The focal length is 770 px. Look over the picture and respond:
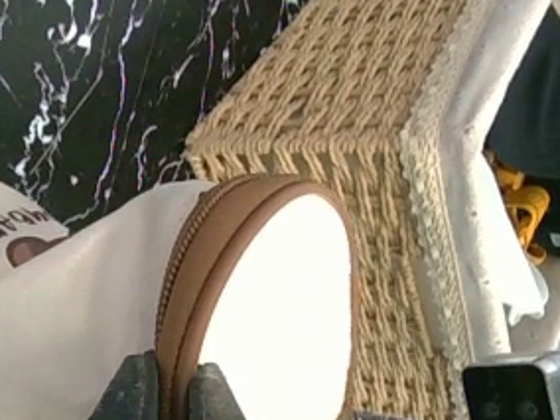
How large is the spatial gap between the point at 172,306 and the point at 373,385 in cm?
44.1

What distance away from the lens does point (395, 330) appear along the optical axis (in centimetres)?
50.7

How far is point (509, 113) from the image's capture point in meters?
0.534

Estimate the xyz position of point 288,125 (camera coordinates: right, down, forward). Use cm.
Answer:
(0.4, -4.9, 46.5)

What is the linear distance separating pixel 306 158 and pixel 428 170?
0.230 feet

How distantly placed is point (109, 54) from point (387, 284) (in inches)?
8.46

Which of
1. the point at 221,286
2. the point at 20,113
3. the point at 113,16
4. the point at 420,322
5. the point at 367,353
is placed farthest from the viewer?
the point at 367,353

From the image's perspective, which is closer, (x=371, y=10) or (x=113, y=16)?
(x=113, y=16)

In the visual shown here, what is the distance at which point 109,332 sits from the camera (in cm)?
14.7

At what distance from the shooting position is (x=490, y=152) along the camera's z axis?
53.6cm

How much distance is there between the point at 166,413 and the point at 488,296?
36.1 centimetres

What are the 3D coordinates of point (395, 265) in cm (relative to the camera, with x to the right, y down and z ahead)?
(6.8, 3.4, 47.0)

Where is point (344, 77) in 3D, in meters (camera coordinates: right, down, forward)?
(0.038, -0.080, 0.490)

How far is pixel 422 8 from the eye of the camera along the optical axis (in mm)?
529

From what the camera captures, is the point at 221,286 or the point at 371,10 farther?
the point at 371,10

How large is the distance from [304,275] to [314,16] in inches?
16.48

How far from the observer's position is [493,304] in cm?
45.0

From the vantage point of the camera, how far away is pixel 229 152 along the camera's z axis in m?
0.465

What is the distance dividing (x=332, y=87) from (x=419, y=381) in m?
0.206

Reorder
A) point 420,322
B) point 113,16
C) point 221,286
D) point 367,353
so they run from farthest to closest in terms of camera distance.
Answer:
point 367,353 > point 420,322 > point 113,16 > point 221,286

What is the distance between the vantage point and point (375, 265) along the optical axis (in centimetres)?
47.7

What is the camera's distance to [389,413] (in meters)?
0.568

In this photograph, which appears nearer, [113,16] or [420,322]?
[113,16]
